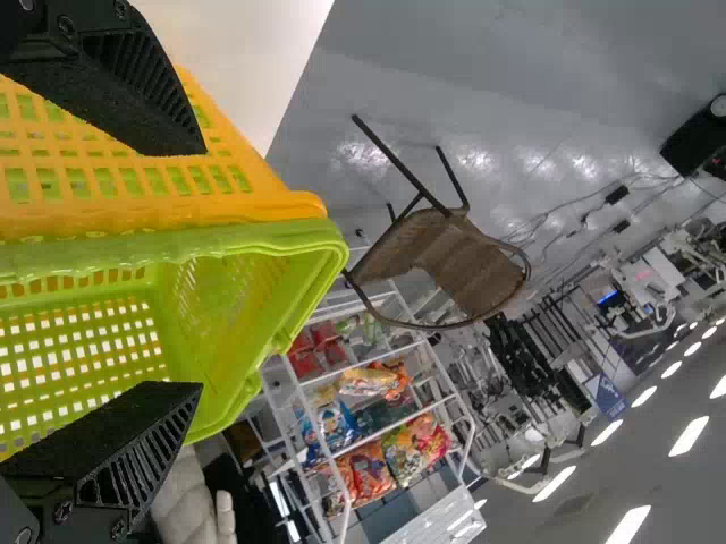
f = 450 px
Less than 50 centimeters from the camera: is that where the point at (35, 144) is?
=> yes
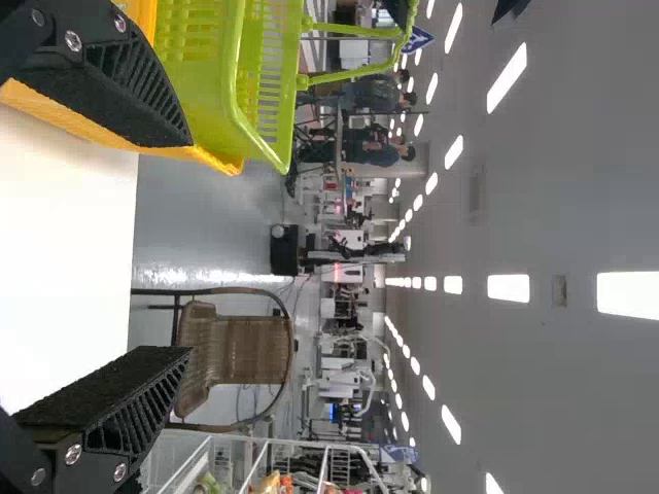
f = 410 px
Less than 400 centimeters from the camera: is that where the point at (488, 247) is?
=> no
